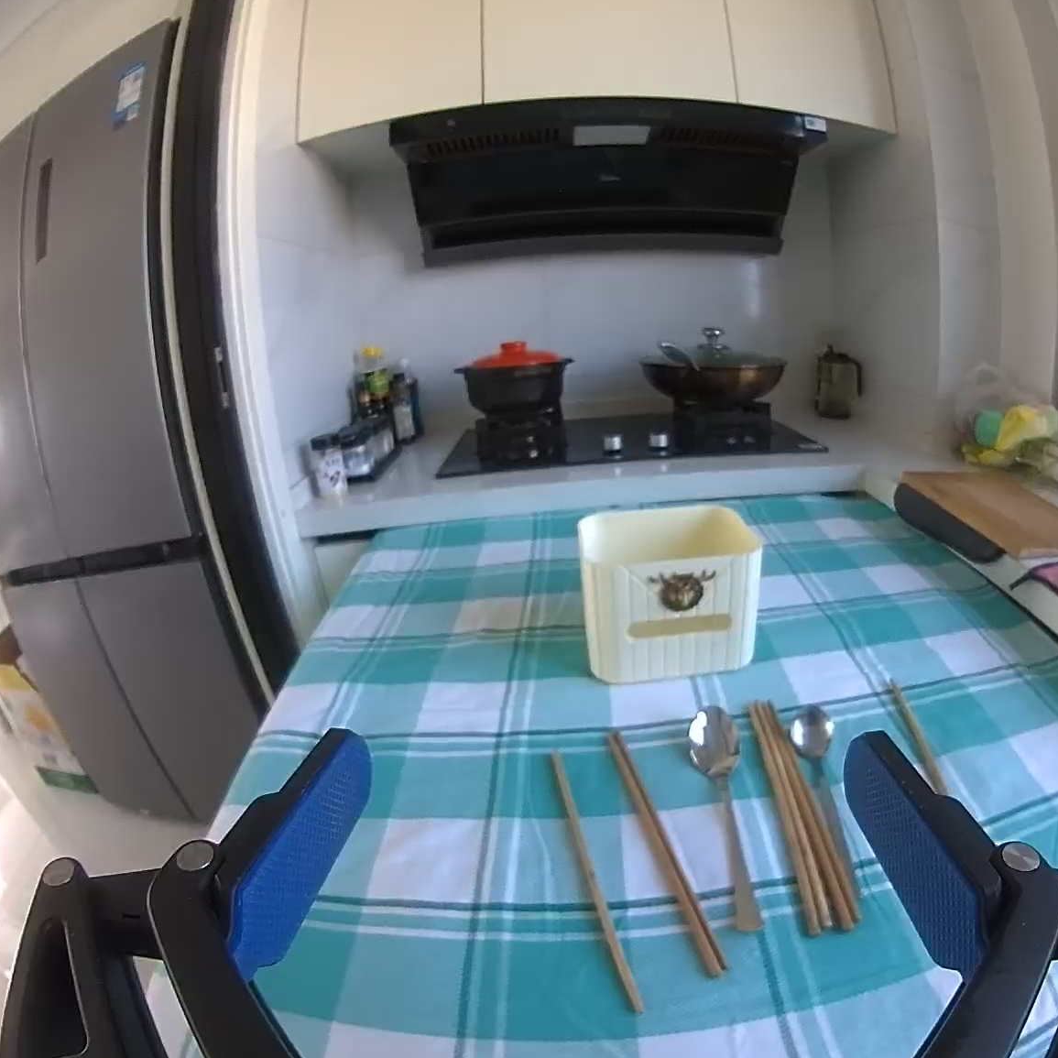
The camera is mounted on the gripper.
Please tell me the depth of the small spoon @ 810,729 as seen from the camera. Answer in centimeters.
Around 42.4 centimeters
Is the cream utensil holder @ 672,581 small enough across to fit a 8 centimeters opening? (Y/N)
N
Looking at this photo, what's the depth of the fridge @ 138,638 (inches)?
Around 34.8 inches
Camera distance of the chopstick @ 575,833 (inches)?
Around 14.5 inches
